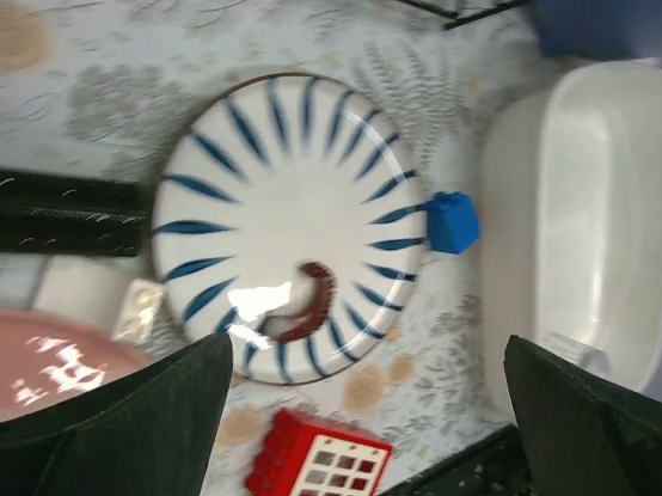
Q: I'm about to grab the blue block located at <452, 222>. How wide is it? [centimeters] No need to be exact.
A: 4 centimeters
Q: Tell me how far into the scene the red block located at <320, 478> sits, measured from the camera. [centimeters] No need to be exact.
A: 33 centimeters
